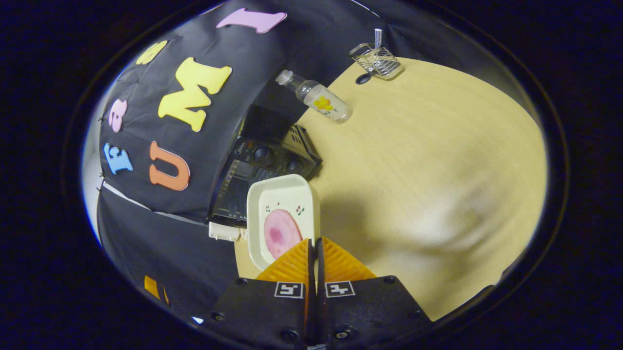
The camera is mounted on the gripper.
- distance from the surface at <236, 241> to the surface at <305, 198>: 77.4 centimeters.
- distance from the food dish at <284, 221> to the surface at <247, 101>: 59.0 centimeters.
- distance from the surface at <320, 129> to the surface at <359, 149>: 17.2 centimeters.
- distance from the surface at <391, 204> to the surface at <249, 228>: 20.9 centimeters.
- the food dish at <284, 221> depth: 17.9 centimeters.
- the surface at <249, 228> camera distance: 20.8 centimeters.
